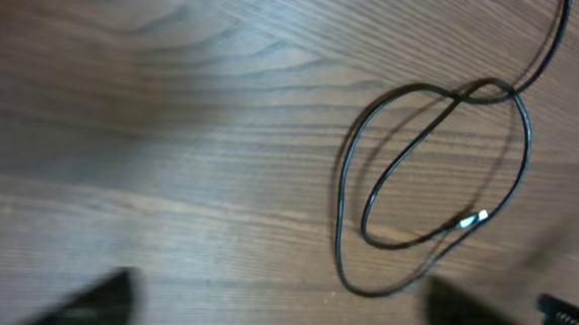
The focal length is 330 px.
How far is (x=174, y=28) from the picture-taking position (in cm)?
18.9

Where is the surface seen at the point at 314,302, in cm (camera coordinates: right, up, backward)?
(2.5, -13.8, -32.3)

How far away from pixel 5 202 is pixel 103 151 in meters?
0.07

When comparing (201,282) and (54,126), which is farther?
(201,282)

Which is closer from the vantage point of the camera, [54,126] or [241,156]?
[54,126]

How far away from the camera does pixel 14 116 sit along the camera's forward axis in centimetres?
17.8

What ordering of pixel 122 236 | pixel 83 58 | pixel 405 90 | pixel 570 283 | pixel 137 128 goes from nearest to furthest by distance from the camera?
1. pixel 83 58
2. pixel 137 128
3. pixel 122 236
4. pixel 405 90
5. pixel 570 283

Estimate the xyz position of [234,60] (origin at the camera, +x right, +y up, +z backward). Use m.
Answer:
(-0.035, 0.064, -0.207)

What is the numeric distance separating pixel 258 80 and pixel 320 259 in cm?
17.3

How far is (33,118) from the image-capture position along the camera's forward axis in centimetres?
18.2

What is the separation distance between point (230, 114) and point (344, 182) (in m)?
0.11

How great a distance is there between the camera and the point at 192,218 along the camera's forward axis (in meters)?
0.24

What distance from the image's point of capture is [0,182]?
0.19 metres

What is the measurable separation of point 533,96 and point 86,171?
375 millimetres

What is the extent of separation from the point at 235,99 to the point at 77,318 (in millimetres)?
170

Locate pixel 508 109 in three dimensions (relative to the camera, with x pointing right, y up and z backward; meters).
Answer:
(0.200, 0.049, -0.304)

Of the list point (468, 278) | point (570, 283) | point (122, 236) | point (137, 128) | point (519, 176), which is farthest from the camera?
point (570, 283)

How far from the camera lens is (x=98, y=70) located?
0.18 meters

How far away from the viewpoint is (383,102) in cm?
25.5

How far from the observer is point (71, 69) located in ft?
0.59

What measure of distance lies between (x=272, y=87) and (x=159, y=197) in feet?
0.35

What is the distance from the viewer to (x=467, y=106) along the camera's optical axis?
285 millimetres

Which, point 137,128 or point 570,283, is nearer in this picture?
point 137,128
